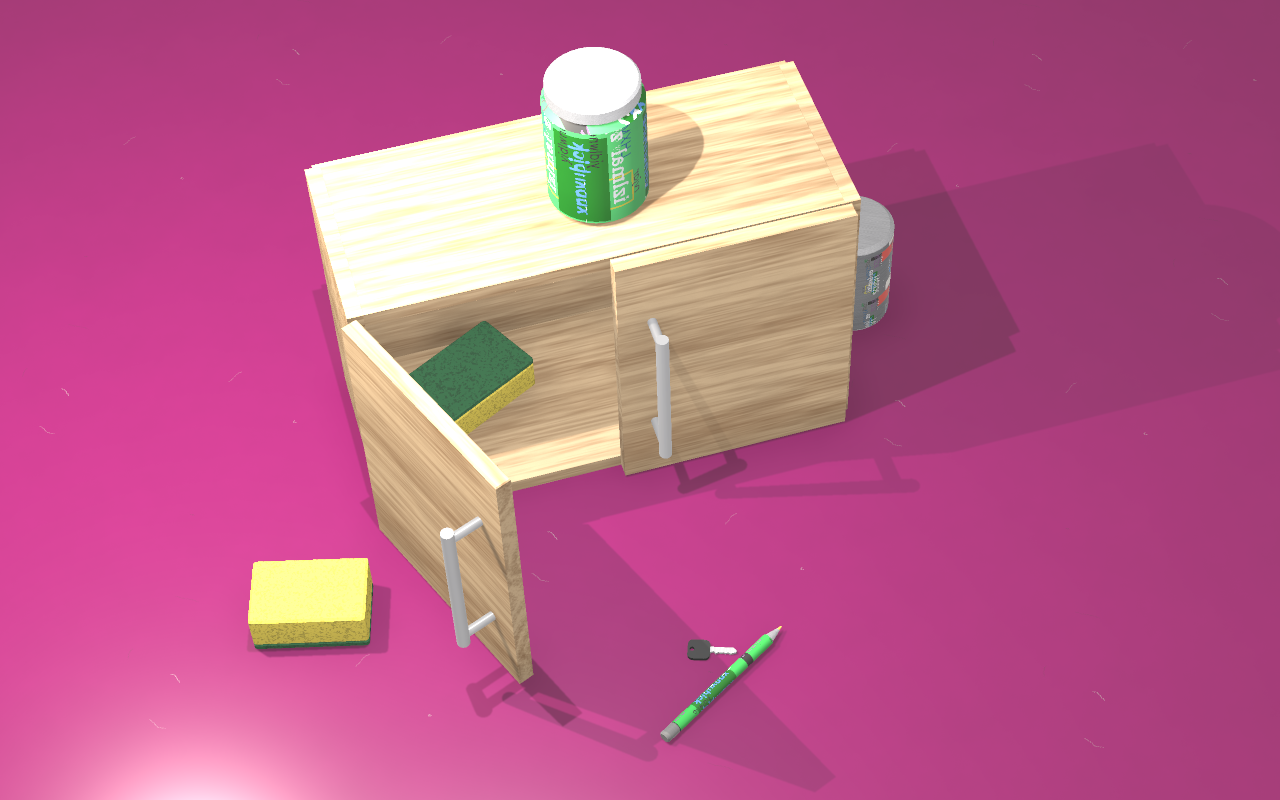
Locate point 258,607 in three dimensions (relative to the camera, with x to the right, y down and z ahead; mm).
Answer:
(-315, 171, 1952)

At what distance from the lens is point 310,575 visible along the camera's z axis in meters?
1.971

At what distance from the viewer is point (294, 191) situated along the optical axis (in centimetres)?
231.0

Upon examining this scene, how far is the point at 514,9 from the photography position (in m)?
2.469

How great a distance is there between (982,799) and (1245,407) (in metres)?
0.476

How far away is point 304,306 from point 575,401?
289mm

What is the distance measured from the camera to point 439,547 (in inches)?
75.91

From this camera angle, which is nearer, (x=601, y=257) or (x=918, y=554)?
(x=601, y=257)

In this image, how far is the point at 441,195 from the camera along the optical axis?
1.926m

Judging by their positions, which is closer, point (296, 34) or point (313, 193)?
point (313, 193)

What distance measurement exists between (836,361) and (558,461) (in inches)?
10.19

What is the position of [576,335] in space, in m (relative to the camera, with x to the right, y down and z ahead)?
(-0.058, -0.059, 2.166)

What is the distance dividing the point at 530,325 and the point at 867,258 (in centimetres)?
31.8

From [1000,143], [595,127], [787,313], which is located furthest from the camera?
[1000,143]

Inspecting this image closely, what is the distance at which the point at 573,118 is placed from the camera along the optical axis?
1812 millimetres

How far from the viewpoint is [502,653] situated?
193.8 cm

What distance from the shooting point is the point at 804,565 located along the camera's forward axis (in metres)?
2.013
